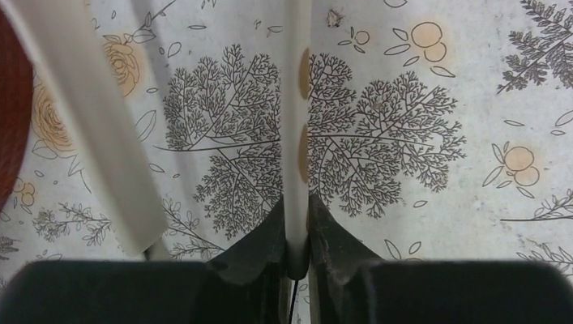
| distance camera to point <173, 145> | 16.9 centimeters |
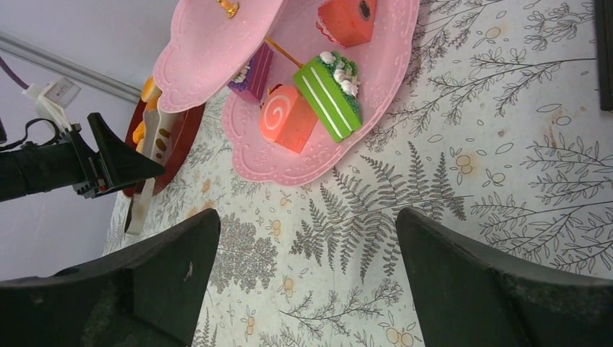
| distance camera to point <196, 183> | 45.2 centimeters |
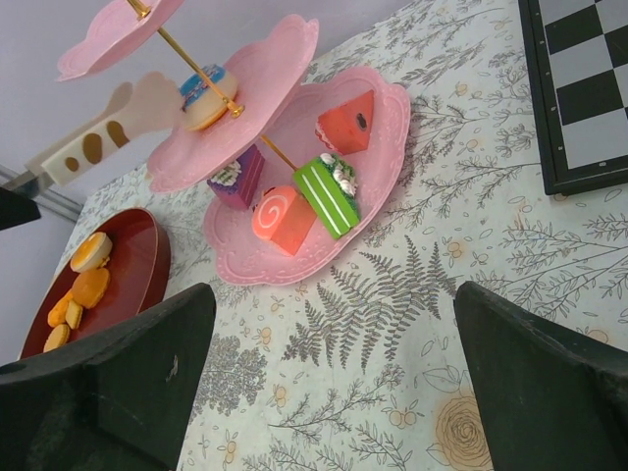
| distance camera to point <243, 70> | 41.1 centimeters |
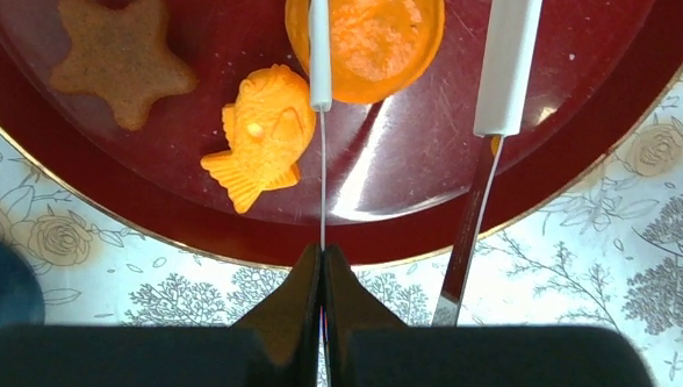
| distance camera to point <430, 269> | 25.0 centimeters |
